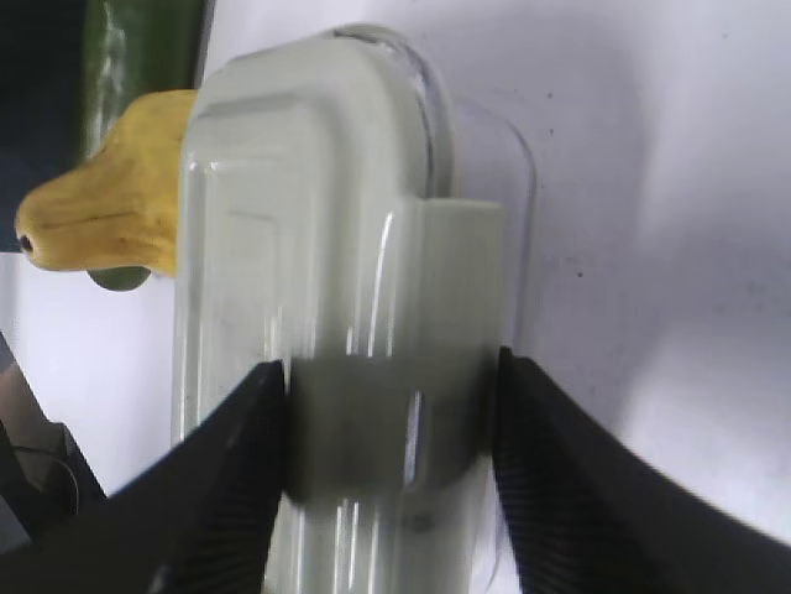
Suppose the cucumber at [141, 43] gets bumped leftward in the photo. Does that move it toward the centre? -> No
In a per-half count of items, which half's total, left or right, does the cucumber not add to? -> Right
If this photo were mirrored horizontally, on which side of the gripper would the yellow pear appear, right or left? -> Right
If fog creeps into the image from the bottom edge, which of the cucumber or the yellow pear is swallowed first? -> The yellow pear
